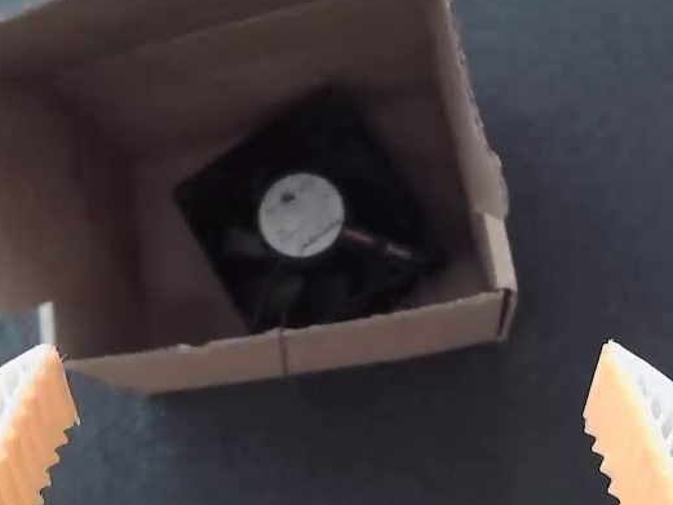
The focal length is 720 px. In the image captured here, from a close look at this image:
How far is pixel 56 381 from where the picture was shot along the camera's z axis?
0.123 meters

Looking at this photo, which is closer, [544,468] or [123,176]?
[544,468]

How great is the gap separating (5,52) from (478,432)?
0.824 ft

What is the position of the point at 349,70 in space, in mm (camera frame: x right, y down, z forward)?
(6, -82, 314)

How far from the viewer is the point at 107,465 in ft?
1.065

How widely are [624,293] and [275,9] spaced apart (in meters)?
0.198

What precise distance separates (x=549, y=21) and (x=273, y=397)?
9.60 inches

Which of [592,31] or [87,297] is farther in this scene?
[592,31]

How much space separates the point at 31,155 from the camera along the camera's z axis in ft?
0.869

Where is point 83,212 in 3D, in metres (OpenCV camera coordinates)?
(-0.111, -0.018, 0.296)

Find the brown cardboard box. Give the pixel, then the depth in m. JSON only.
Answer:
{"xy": [221, 47], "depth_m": 0.281}

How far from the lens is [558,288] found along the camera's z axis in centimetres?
31.2

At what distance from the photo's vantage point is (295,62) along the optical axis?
301mm

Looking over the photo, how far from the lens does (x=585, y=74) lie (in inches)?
13.43

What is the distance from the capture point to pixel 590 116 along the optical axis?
33.3 centimetres

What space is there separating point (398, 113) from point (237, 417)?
16.6cm

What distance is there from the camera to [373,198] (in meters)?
0.314

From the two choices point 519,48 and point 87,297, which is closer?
point 87,297
